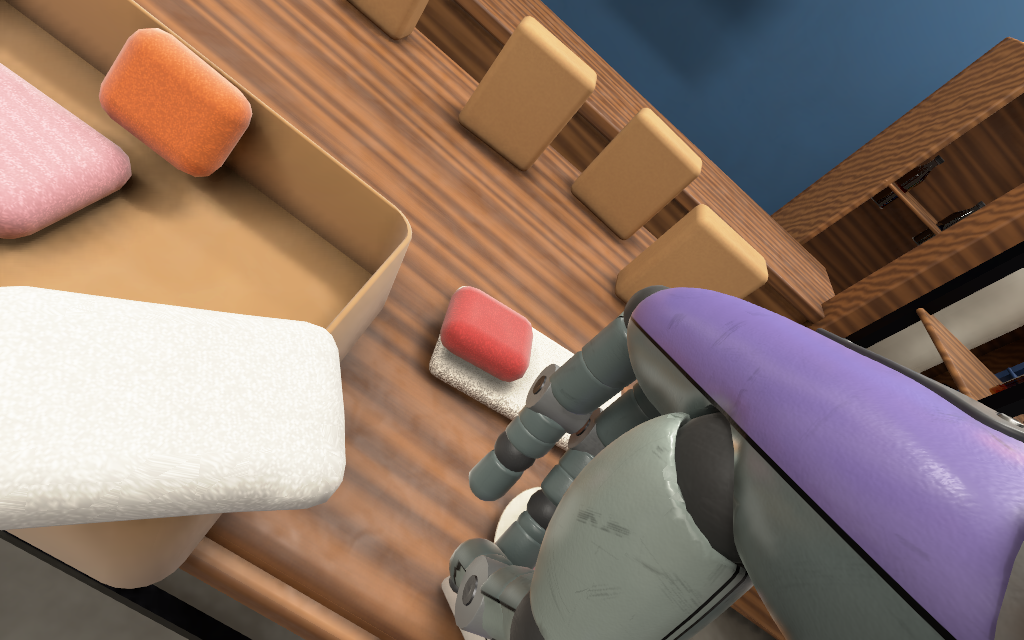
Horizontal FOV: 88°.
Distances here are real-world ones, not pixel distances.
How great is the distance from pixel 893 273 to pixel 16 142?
2.107 metres

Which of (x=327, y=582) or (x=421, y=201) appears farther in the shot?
(x=421, y=201)

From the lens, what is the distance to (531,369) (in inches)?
27.98

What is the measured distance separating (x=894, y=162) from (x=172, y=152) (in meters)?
2.437

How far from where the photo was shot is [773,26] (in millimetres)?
2620

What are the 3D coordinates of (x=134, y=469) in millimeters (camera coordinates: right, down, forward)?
(-187, 74, 264)

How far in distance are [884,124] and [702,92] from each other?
3.030 feet

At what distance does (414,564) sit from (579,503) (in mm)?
474

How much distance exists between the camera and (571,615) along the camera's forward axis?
3.40 inches

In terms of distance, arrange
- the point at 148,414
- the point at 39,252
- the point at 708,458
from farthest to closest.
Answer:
the point at 39,252, the point at 148,414, the point at 708,458

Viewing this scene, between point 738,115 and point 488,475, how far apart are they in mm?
3210

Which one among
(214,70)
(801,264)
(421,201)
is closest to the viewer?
(214,70)

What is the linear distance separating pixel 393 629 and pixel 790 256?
6.708 feet

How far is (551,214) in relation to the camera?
1046 mm

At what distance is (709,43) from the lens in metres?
2.733

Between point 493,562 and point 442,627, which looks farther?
point 442,627

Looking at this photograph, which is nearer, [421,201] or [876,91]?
[421,201]

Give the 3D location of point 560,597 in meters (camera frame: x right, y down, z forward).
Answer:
(0.008, 0.046, 0.088)

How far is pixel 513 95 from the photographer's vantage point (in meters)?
0.965

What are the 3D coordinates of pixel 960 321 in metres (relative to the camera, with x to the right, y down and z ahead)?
(1.508, 0.005, 1.794)

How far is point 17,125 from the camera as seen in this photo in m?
0.448

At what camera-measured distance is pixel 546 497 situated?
0.534 ft

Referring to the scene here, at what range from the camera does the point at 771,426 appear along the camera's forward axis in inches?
2.75
